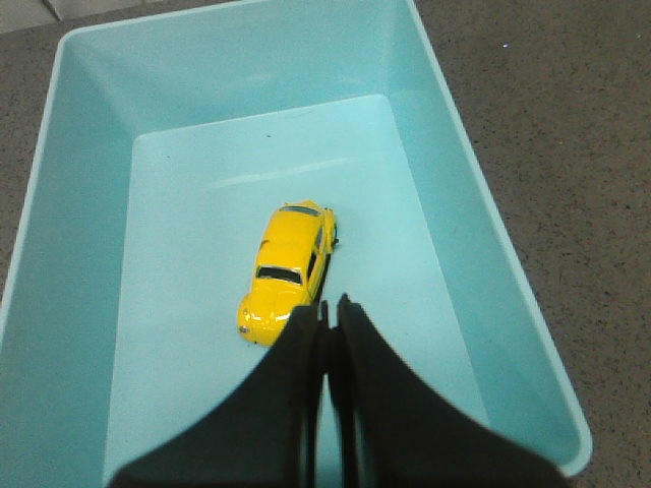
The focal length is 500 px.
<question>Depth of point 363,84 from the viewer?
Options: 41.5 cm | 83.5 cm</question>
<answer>41.5 cm</answer>
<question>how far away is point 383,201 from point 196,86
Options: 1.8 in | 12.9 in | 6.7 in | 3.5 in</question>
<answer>6.7 in</answer>
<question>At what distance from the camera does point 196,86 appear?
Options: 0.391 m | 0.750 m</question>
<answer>0.391 m</answer>
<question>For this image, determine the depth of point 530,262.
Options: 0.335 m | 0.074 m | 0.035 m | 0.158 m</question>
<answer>0.335 m</answer>
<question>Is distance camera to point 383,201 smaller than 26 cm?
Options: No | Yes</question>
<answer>No</answer>
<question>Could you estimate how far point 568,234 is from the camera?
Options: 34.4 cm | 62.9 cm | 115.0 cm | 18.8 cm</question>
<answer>34.4 cm</answer>
